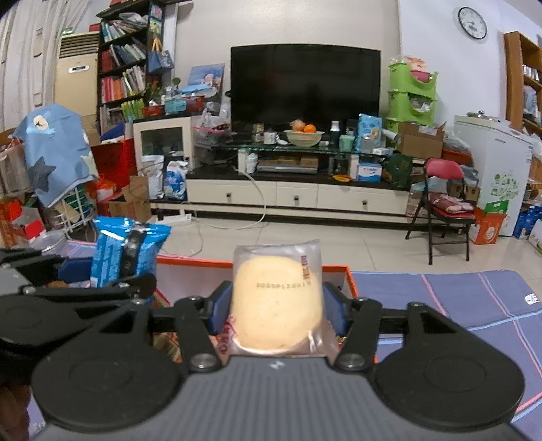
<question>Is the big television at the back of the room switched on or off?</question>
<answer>The television looks switched off, as its screen is dark.</answer>
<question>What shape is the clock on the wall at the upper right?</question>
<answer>Round</answer>
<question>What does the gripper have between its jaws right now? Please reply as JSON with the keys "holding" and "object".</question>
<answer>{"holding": true, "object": "clear packet with round, cream-coloured contents"}</answer>
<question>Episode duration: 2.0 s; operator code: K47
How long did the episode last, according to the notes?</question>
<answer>2.0 s</answer>
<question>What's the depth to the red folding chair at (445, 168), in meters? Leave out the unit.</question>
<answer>1.18</answer>
